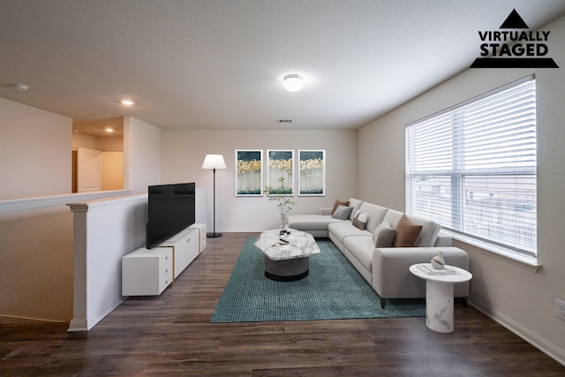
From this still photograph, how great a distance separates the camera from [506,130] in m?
2.22

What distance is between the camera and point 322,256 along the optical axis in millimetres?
3982

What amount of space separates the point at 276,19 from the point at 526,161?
2.45 metres

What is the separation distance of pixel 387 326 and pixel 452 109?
8.71 feet

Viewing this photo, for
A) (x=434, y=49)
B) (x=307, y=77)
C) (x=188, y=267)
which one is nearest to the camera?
(x=434, y=49)

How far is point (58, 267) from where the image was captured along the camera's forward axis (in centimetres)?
323

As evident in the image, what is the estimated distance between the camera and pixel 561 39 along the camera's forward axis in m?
1.79

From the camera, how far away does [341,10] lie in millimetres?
1704

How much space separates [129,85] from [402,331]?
4.15 metres

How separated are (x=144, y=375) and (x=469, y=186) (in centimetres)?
356

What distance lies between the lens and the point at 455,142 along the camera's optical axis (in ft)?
9.48

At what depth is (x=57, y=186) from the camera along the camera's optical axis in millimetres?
4285

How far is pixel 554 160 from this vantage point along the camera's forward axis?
182 cm

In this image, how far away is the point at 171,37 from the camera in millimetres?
2023

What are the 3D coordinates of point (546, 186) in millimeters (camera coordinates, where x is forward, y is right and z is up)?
(1876, 2128, 14)

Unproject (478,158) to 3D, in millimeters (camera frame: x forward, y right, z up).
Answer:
(2561, 2155, 331)

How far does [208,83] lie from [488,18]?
2819 mm

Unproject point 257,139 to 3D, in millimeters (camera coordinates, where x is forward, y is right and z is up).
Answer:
(5859, -635, 1247)

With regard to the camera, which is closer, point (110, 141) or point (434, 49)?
point (434, 49)

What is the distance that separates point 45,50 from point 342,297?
3.89 metres

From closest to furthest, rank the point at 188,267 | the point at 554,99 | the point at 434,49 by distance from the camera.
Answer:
1. the point at 554,99
2. the point at 434,49
3. the point at 188,267

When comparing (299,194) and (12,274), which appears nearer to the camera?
(12,274)

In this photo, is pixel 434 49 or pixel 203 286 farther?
pixel 203 286
